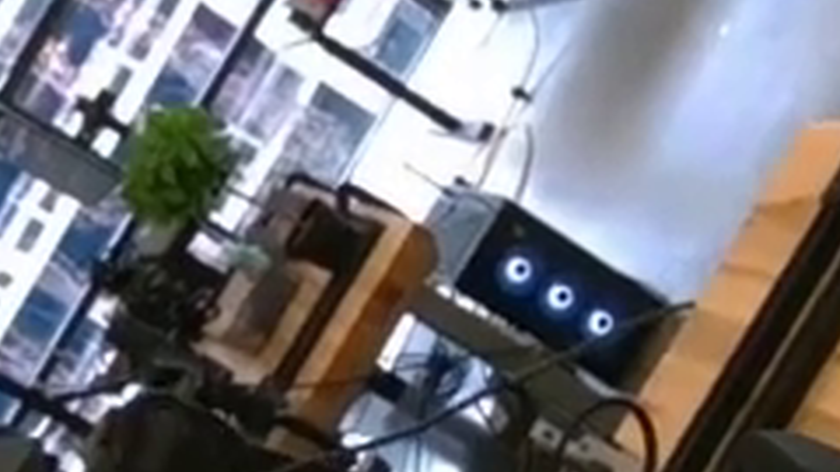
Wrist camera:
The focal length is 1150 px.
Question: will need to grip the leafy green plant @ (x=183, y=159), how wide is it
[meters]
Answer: Roughly 0.181 meters.

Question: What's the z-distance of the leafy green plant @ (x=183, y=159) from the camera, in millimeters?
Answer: Estimated at 1876 millimeters.

